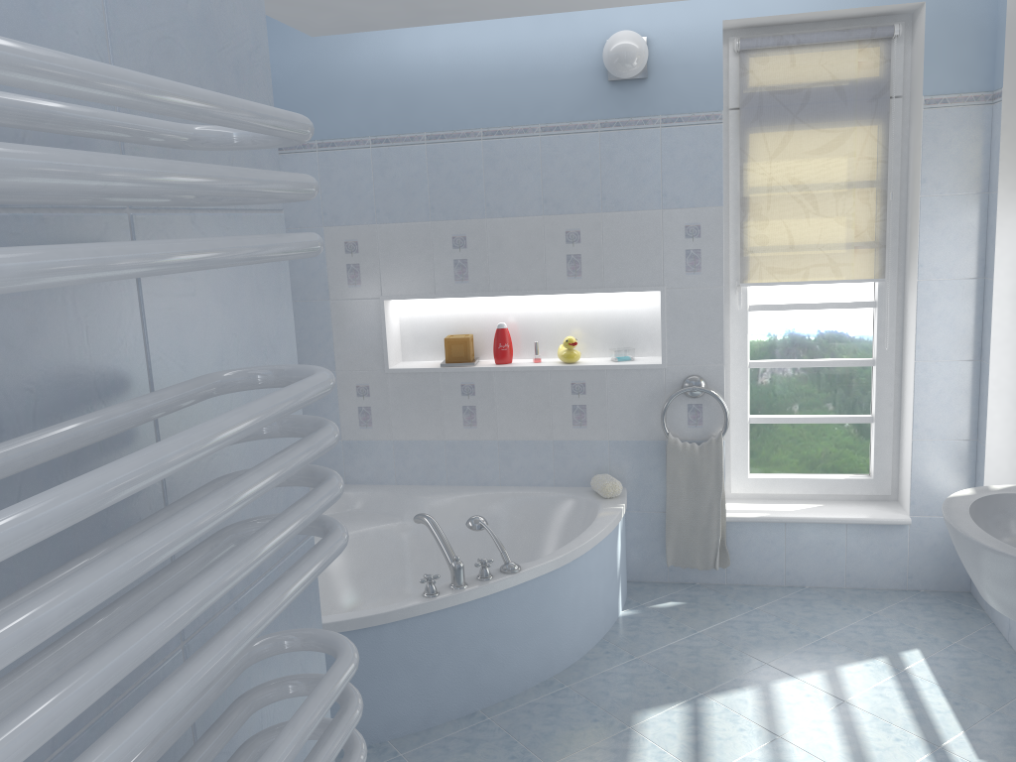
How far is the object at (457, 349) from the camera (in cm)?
408.6
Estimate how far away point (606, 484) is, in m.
3.83
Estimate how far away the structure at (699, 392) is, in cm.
380.7
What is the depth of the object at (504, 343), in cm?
402.2
